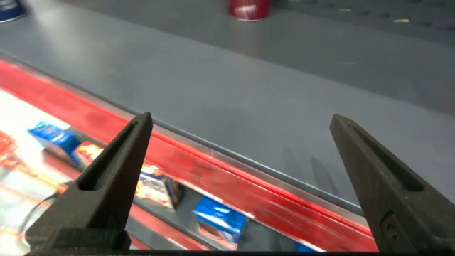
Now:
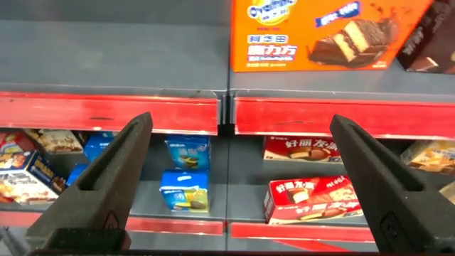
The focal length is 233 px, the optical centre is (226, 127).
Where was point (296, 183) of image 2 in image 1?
out of view
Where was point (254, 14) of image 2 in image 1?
out of view
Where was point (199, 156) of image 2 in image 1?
hidden
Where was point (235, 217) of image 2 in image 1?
out of view
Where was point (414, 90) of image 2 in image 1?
out of view
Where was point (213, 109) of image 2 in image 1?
out of view
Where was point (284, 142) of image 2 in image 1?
hidden
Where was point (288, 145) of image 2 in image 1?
hidden
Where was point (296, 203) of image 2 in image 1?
out of view
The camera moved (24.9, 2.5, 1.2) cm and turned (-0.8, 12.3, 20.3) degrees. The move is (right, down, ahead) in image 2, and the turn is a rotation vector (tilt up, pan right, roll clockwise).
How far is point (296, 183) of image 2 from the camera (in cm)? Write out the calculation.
In image 1: out of view, so can't triangulate
Depth ≈ 50.4 cm
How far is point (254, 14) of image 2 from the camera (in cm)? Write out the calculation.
In image 1: out of view, so can't triangulate
Depth ≈ 21.3 cm
